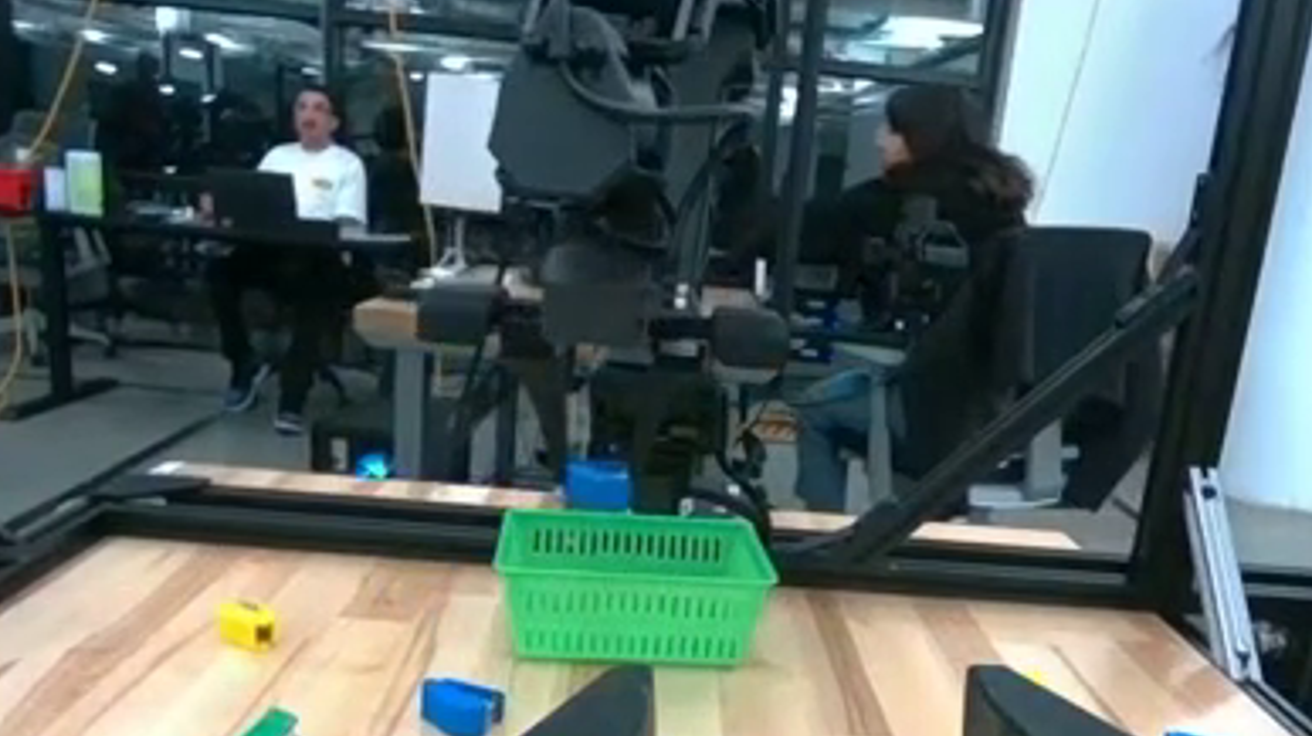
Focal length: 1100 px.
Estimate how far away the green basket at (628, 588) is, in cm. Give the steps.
Real size ≈ 14.1 cm
Edge pixels: (505, 583), (766, 593)
Size in pixels = √((766 - 505)² + (593 - 583)²) = 261 px
Distance = focal length · real size / size in pixels = 1100 · 14.1 / 261 = 59.4 cm
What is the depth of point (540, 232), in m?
0.526
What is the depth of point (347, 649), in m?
0.601
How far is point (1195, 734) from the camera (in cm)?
60.0
